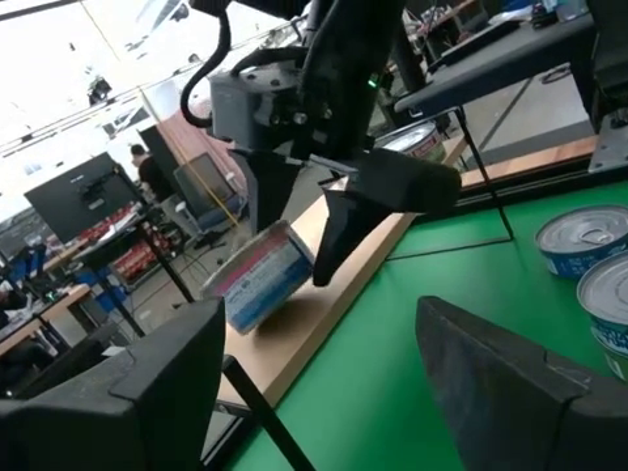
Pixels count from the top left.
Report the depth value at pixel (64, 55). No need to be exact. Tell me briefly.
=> It's about 405 cm away.
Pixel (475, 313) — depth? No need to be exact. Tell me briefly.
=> Somewhere near 45 cm.
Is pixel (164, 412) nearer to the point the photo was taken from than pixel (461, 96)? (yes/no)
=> yes
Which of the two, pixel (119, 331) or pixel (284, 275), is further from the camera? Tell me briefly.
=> Pixel (119, 331) is more distant.
